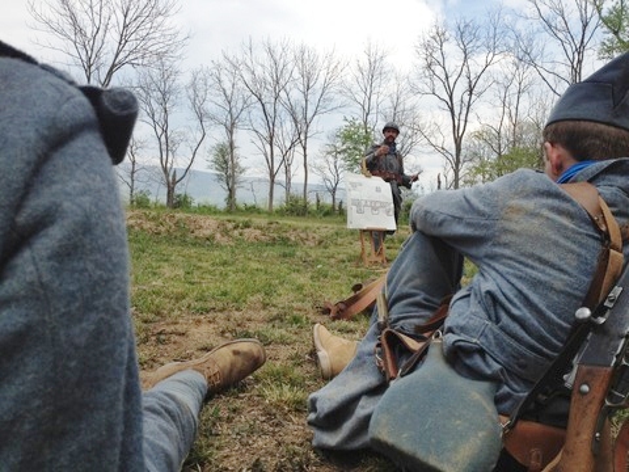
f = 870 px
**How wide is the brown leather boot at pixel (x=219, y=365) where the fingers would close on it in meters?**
0.10 m

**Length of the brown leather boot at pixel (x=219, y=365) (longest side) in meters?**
0.28 m

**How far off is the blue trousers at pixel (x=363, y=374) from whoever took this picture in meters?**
1.86 m

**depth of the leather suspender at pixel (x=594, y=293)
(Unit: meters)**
1.68 m

